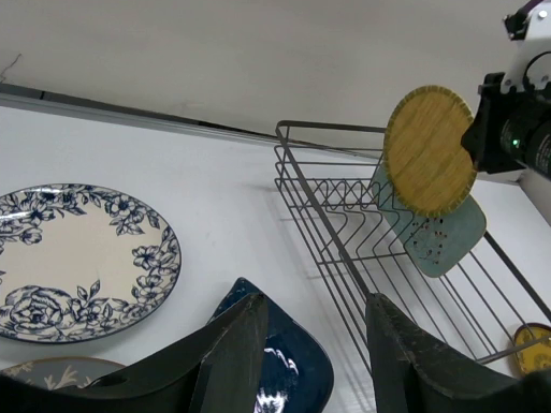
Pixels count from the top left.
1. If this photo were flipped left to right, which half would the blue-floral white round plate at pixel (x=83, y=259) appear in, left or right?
right
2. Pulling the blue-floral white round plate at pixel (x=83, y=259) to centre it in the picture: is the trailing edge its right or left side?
left
